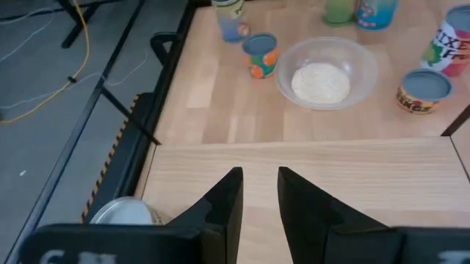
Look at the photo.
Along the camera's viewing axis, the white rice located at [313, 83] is 42 centimetres out.
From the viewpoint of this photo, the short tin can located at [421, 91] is 35 centimetres away.
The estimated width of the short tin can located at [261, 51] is 6 centimetres.
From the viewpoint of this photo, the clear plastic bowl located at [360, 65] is 39 centimetres away.
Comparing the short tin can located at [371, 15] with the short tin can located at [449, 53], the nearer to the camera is the short tin can located at [449, 53].
